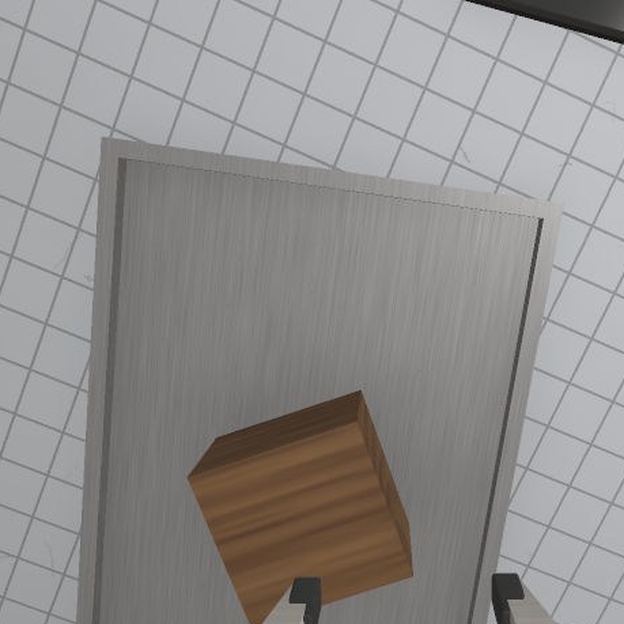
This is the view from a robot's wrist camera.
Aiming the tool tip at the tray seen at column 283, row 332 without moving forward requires two inches left and two inches up.
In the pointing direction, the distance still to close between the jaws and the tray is four inches.
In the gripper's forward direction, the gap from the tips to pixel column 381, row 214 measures four inches.
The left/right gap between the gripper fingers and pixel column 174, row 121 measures three inches left.
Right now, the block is three inches from the gripper tips.
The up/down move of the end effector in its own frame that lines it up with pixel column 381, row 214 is four inches up.
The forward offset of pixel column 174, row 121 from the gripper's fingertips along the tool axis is four inches.
